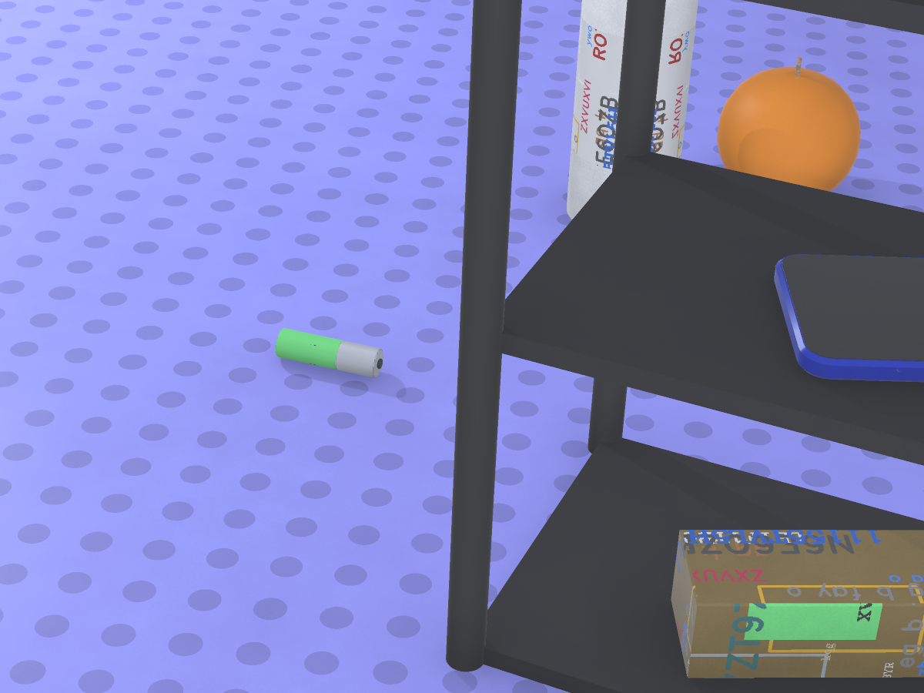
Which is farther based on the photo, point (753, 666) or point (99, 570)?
point (99, 570)

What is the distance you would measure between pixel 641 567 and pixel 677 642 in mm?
46

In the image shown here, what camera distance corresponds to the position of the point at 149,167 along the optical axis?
3.480 feet

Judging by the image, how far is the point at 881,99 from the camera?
1.175 m

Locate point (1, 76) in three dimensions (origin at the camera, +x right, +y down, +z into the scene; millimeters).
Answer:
(-285, -167, 1157)

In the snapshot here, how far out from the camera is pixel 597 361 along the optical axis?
2.062 ft

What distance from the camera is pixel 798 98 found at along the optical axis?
1.008 metres

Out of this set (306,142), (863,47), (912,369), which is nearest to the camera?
(912,369)

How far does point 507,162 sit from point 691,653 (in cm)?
21.1

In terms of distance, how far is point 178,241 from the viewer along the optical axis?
99.0 centimetres

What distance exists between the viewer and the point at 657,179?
74.0 centimetres

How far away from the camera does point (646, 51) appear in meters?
0.733

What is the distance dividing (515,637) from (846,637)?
0.125 meters

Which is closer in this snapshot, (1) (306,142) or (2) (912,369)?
(2) (912,369)

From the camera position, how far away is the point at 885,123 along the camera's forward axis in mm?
1145

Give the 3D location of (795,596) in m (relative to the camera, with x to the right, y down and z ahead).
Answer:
(0.123, 0.092, 0.691)

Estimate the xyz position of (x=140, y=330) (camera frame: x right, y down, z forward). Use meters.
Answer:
(-0.157, -0.008, 0.914)

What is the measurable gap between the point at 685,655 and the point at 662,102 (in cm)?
36.0

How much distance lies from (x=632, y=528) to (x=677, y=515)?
2.2 cm

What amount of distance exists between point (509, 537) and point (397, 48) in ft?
1.684

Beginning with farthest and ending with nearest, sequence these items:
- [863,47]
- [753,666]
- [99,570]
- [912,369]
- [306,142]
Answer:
1. [863,47]
2. [306,142]
3. [99,570]
4. [753,666]
5. [912,369]

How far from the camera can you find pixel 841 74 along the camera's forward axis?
3.957 feet
